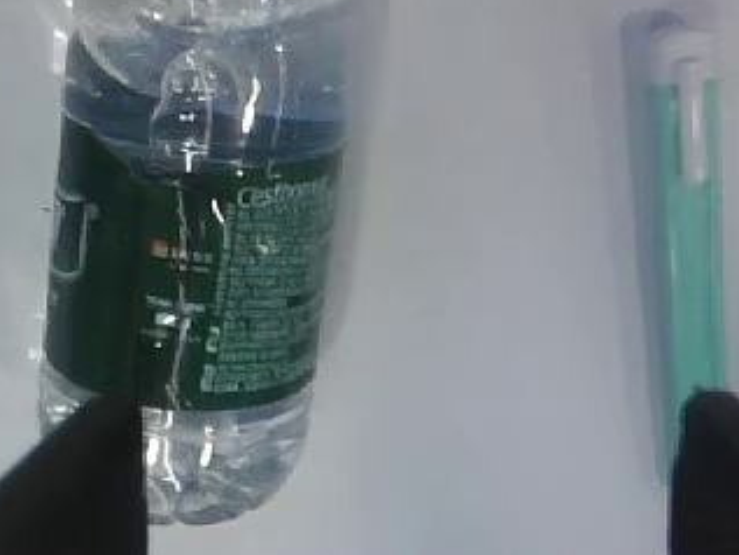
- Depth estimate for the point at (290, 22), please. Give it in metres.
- 0.225m
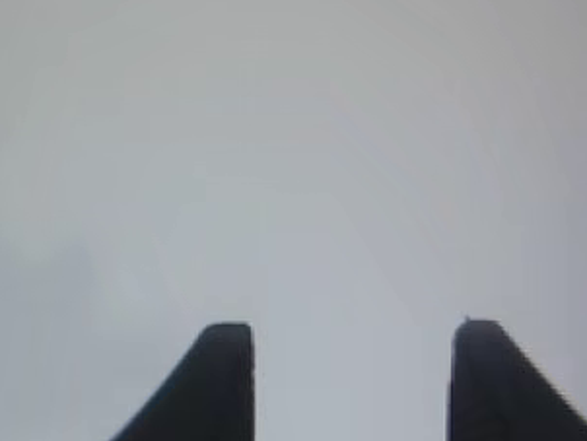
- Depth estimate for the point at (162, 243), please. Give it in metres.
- 0.488m
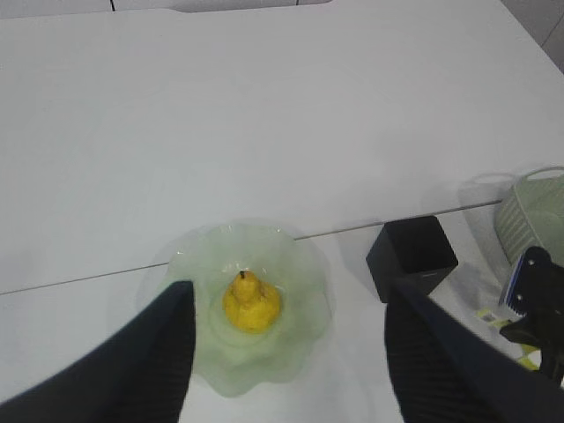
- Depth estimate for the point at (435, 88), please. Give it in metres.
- 0.868m
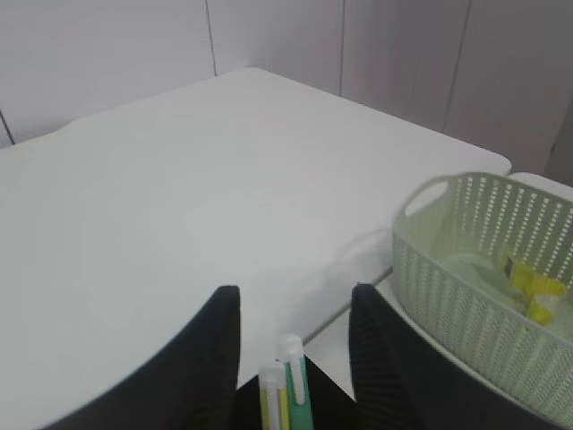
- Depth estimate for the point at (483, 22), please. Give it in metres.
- 1.412m
